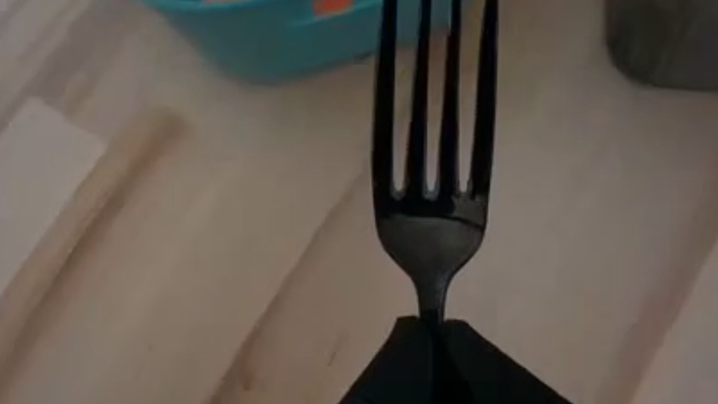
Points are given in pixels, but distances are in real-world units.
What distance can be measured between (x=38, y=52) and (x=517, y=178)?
0.678 ft

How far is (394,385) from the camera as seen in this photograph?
0.243 ft

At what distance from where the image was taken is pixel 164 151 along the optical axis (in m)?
0.242

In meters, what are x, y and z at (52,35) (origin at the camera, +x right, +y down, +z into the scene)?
(-0.129, -0.070, 0.256)

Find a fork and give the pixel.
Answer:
(435,191)

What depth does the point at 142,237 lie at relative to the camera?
0.769ft

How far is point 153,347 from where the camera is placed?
8.82 inches

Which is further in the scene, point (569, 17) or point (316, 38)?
point (569, 17)

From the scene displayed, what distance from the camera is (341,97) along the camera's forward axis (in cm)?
24.6

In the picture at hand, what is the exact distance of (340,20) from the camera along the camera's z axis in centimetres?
18.7

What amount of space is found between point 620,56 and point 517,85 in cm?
4.4

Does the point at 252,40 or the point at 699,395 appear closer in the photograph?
the point at 252,40

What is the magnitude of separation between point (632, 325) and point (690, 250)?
0.040 meters

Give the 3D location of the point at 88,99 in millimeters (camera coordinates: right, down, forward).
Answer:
(-111, -42, 249)

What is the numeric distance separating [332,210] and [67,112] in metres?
0.117

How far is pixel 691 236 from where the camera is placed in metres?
0.230

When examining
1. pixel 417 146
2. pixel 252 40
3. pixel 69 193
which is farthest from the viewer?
pixel 69 193

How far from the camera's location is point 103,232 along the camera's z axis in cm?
23.5
